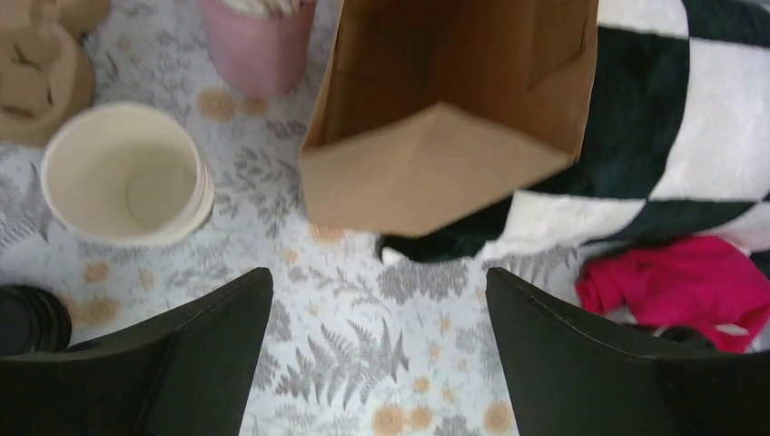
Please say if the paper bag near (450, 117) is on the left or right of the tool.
right
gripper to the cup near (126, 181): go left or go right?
left
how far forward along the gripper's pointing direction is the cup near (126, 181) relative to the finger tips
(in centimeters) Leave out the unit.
15.2
